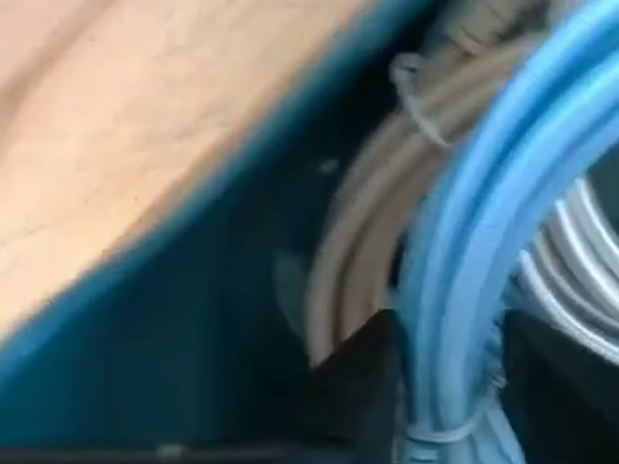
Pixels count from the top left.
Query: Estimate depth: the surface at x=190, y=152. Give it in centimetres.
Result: 16.3 cm
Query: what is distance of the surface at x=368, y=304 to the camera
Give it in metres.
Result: 0.128 m
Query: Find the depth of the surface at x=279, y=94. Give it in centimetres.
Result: 15.9 cm
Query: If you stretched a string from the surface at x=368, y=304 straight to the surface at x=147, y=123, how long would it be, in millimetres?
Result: 83 mm
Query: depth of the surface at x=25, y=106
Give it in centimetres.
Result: 15.8 cm
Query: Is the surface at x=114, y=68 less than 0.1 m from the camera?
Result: No
